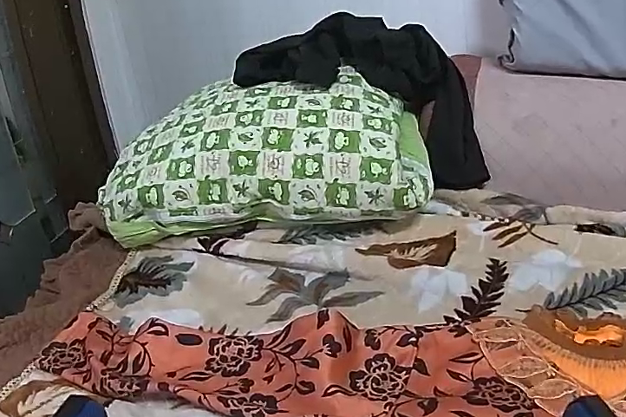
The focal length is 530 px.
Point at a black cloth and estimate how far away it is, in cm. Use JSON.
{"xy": [402, 63], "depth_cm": 82.9}
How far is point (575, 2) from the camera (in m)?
0.766
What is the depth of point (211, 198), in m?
0.761
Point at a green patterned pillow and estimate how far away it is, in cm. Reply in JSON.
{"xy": [268, 153], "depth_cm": 74.9}
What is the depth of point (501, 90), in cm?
83.2
